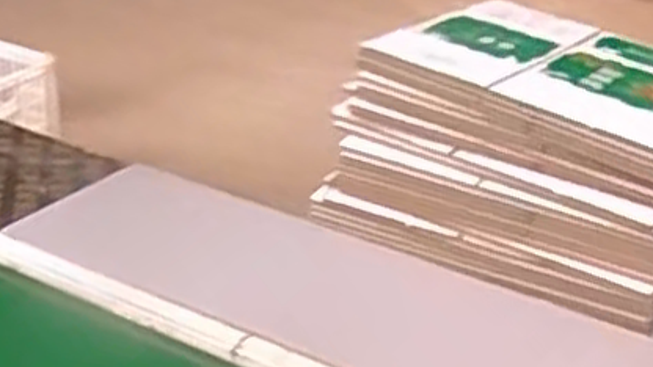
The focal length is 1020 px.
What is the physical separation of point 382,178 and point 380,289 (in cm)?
12.8

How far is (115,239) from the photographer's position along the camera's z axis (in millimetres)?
1149

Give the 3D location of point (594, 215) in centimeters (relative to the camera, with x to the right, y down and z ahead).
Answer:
(28.4, 3.4, 108.4)

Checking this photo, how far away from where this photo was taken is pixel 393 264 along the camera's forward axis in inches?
44.36

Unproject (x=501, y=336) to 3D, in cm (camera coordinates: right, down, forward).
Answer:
(19.2, 16.8, 111.8)

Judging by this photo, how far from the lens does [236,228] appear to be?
1154mm

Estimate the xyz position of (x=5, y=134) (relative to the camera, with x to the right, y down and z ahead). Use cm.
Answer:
(-40.2, -6.2, 128.5)

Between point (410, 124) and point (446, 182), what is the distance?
7.6cm

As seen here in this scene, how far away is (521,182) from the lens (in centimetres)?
110.8

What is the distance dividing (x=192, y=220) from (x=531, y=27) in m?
0.492

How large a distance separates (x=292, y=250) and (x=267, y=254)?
28 mm

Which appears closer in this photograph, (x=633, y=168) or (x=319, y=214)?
(x=633, y=168)

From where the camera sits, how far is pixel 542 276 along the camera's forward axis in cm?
110.3

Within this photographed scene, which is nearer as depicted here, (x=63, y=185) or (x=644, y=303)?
(x=644, y=303)

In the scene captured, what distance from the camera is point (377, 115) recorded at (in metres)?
1.174

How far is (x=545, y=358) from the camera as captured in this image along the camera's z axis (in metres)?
1.111

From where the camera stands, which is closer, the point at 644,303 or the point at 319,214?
the point at 644,303

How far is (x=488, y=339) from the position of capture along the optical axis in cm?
112.3

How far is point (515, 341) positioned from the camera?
111.6cm

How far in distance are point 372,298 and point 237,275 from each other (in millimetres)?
152

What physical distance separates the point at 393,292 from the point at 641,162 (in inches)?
11.72
